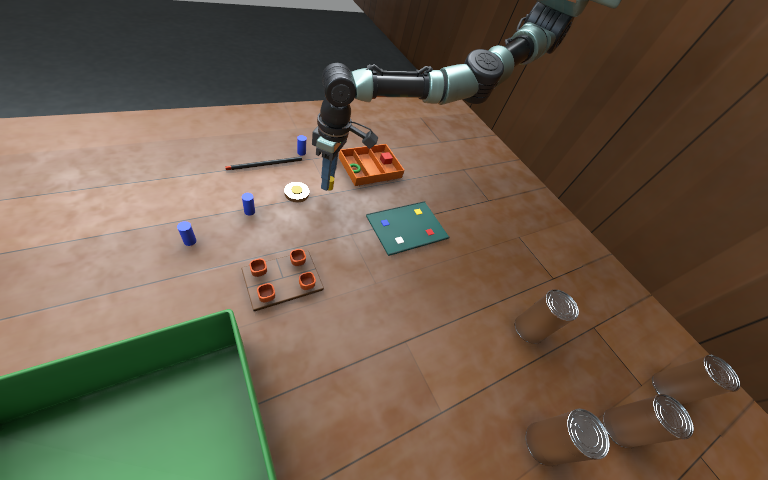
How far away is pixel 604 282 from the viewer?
2.877ft

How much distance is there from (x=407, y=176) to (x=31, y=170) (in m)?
0.865

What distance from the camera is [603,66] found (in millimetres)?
1664

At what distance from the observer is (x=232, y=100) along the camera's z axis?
2449 millimetres

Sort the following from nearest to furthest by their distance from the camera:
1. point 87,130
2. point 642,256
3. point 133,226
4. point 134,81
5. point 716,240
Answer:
point 133,226, point 87,130, point 716,240, point 642,256, point 134,81

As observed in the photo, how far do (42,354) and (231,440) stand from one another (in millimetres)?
329

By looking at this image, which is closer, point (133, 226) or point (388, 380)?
point (388, 380)

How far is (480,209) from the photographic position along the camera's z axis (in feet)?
3.113

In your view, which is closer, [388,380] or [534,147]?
[388,380]

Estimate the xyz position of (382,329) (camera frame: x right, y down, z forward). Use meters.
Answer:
(-0.003, 0.179, 0.664)

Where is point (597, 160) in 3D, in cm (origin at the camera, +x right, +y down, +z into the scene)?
(115.3, -42.9, 179.4)

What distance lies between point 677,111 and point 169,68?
319.0 cm

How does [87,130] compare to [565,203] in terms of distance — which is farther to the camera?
[565,203]

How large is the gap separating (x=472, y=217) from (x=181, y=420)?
2.523 ft

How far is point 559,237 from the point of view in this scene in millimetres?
948

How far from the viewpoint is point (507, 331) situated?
0.722 metres

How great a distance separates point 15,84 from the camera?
2.078 metres

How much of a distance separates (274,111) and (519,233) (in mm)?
813

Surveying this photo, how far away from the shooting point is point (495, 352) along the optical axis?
2.250 feet

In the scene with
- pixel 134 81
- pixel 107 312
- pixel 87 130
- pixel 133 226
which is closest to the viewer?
pixel 107 312

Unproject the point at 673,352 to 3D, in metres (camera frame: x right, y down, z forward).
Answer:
(0.684, 0.266, 0.784)

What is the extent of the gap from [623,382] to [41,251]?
46.48 inches

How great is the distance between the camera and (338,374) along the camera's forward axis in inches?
23.37
